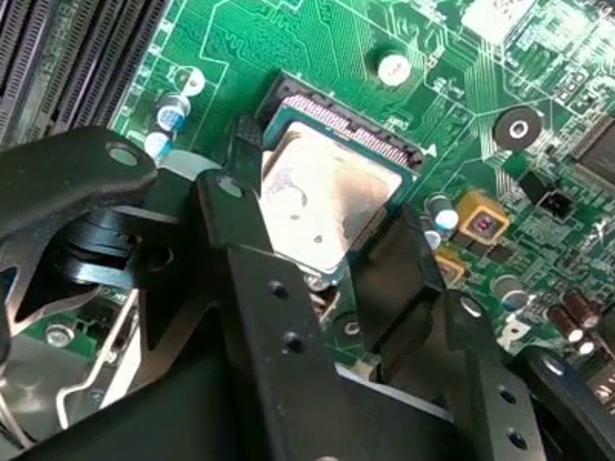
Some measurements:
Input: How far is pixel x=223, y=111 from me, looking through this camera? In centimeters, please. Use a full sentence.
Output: Seen from the camera, pixel x=223, y=111 lies at a depth of 14.7 cm.
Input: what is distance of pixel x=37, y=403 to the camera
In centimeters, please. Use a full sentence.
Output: In camera coordinates, pixel x=37, y=403 has a depth of 20.2 cm.
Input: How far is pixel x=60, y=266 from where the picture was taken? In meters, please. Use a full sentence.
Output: Measured from the camera, pixel x=60, y=266 is 0.101 m away.
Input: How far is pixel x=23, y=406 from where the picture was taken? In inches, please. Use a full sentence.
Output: Seen from the camera, pixel x=23, y=406 lies at a depth of 7.8 in.
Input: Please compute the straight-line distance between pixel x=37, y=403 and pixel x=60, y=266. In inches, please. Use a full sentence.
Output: A string stretched from pixel x=37, y=403 to pixel x=60, y=266 would measure 4.9 in.
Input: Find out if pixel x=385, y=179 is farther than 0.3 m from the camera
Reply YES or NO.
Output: NO
